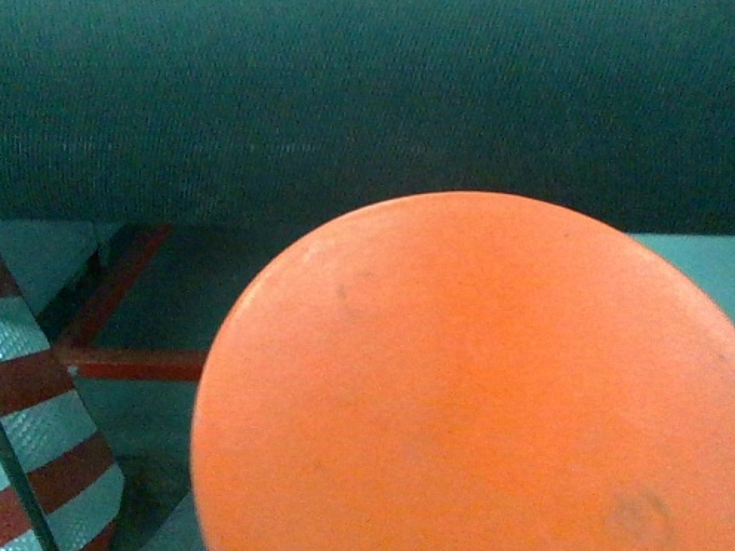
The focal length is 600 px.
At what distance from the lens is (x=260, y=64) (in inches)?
6.85

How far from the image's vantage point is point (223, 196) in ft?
0.608

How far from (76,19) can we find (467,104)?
0.117 m

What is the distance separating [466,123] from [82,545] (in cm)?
73.2

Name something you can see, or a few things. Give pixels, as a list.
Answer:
- orange-red rounded capacitor [503,421]

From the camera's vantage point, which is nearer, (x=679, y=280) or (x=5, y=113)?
(x=679, y=280)

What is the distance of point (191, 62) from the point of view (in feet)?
0.570

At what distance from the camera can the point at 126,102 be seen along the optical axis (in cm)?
17.5

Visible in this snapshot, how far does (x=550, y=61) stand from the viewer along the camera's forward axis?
0.563 feet

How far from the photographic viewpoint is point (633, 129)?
0.569 feet

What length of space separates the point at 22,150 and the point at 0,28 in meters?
0.035

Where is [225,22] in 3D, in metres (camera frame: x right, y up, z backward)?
(-0.042, 0.074, -0.176)

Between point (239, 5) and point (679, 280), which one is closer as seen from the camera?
point (679, 280)

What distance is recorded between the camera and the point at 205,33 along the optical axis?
0.573ft

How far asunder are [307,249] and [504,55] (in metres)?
0.125

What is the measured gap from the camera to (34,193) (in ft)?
0.610

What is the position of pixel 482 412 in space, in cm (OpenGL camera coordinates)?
(1.2, -1.5, -6.4)
